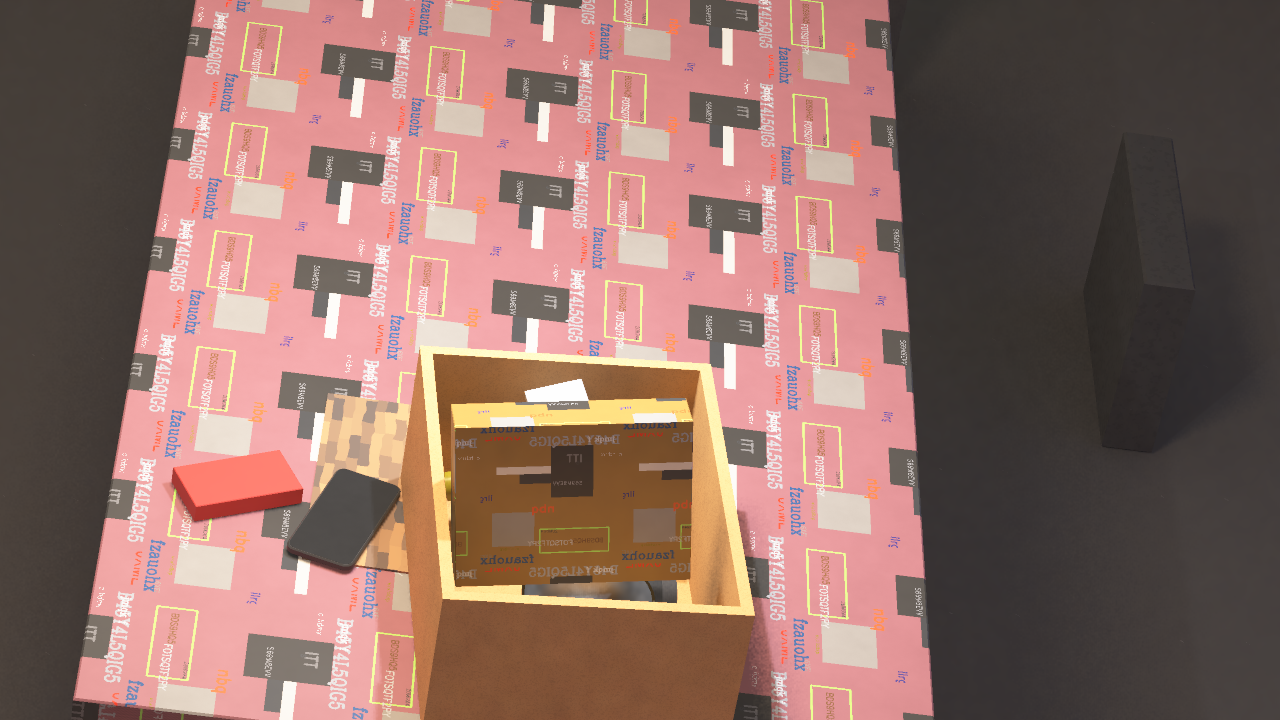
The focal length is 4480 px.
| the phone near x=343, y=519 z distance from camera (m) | 4.55 |
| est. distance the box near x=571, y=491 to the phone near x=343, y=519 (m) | 0.33 |
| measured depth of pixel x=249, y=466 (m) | 4.58 |
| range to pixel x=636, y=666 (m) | 4.29 |
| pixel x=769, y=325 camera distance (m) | 4.96 |
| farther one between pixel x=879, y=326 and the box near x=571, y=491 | pixel x=879, y=326 |
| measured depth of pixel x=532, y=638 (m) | 4.26 |
